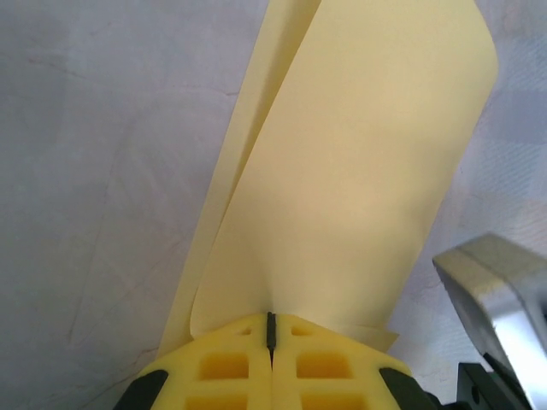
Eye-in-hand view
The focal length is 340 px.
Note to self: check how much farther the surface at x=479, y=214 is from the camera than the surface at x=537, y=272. Seen from the camera, the surface at x=479, y=214 lies further off than the surface at x=537, y=272 by about 0.107 m.
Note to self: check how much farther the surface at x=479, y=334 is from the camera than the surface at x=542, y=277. Seen from the camera, the surface at x=479, y=334 lies further off than the surface at x=542, y=277 by about 0.020 m.
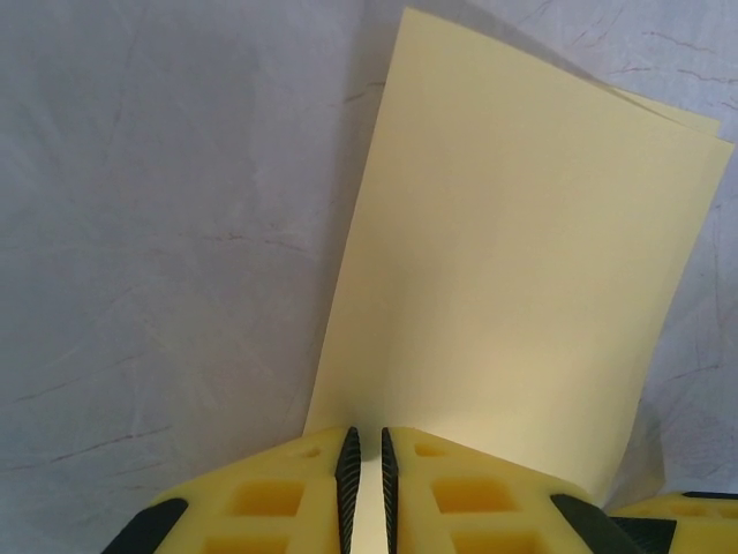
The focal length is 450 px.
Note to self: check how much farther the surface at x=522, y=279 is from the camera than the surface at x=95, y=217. Seen from the camera, the surface at x=522, y=279 lies further off than the surface at x=95, y=217 by about 0.034 m.
